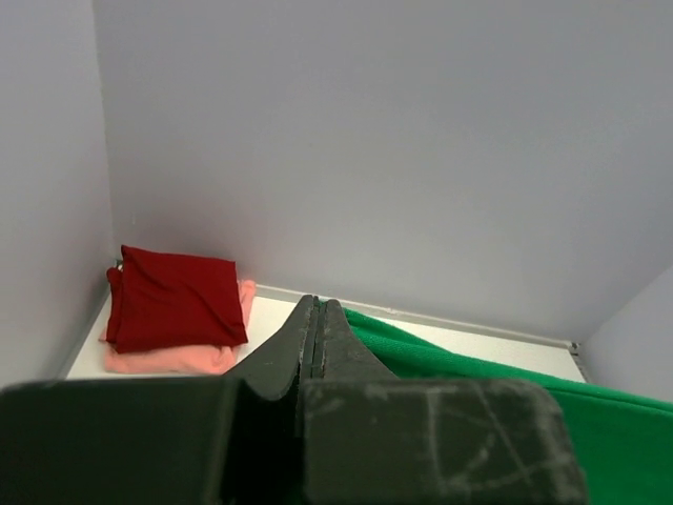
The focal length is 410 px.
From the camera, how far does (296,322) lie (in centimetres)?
11.3

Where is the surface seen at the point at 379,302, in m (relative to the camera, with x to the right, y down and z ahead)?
(0.093, 0.104, 0.974)

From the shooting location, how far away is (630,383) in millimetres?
952

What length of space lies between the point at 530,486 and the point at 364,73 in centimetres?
67.2

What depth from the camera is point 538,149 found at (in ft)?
2.356

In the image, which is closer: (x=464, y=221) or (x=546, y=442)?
(x=546, y=442)

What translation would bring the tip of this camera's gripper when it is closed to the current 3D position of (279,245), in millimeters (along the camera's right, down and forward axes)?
(-119, -43, 706)

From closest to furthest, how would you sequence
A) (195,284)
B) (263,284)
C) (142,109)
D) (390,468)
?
(390,468)
(142,109)
(195,284)
(263,284)

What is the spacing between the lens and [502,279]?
3.058ft

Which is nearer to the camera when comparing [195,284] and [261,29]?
[261,29]

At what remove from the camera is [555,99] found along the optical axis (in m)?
0.658

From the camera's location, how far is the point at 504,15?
57.6cm

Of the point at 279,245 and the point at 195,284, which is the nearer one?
the point at 195,284

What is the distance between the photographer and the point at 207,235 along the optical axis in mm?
834

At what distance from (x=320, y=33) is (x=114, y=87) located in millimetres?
333

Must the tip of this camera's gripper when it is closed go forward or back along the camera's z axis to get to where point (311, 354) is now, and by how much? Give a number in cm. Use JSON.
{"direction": "back", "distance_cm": 5.7}

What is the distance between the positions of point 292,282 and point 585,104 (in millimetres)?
646

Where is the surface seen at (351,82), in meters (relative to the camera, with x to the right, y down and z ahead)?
(0.019, -0.273, 0.638)

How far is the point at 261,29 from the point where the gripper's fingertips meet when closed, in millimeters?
566

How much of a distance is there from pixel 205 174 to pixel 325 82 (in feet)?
0.892

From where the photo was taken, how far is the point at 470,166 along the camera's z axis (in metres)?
0.739

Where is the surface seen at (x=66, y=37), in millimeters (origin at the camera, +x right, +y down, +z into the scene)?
(-342, -277, 511)

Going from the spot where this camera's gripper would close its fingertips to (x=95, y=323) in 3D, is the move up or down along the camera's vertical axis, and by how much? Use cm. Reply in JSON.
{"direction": "down", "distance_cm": 10.0}

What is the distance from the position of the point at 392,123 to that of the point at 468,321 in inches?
22.22

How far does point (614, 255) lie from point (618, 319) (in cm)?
22.2

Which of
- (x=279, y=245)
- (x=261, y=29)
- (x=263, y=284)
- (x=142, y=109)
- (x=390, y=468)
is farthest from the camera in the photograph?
(x=263, y=284)

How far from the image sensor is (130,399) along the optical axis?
0.034 m
